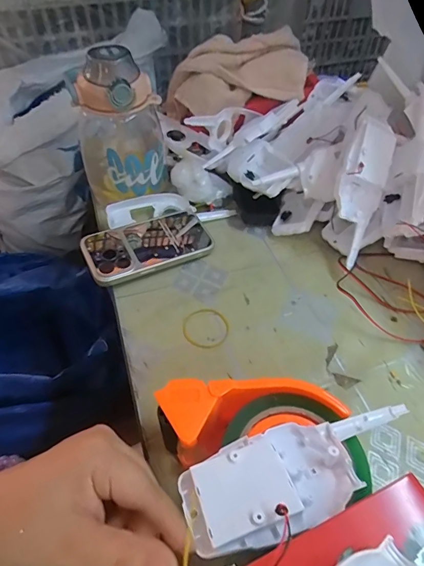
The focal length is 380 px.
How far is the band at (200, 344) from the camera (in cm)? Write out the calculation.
Edges: (182, 328), (229, 328)
True size ≈ 5.0 cm
Apparent size = 229 - 182 = 47 px
Depth = focal length * true size / apparent size = 380 * 5.0 / 47 = 40.4 cm
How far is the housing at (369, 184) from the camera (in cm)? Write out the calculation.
Edges: (392, 130), (346, 267)
True size ≈ 15.9 cm
Apparent size = sqrt((392 - 346)^2 + (267 - 130)^2) = 145 px
Depth = focal length * true size / apparent size = 380 * 15.9 / 145 = 41.7 cm
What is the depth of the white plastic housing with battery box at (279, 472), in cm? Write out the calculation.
Edges: (178, 489), (408, 412)
True size ≈ 15.7 cm
Apparent size = sqrt((408 - 178)^2 + (489 - 412)^2) = 243 px
Depth = focal length * true size / apparent size = 380 * 15.7 / 243 = 24.6 cm
